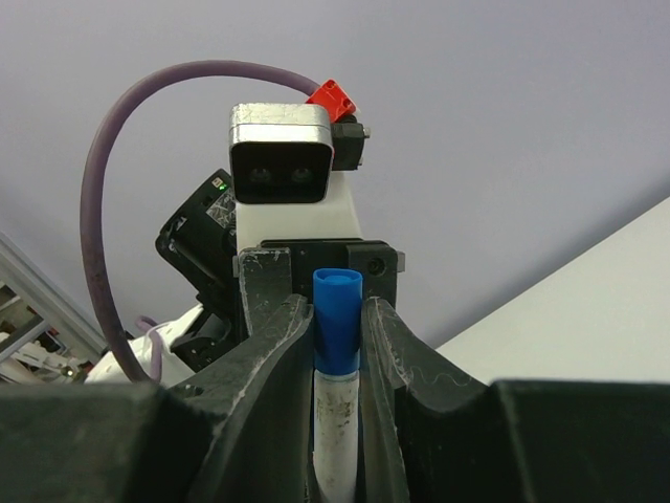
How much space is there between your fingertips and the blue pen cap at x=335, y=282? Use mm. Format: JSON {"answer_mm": 16}
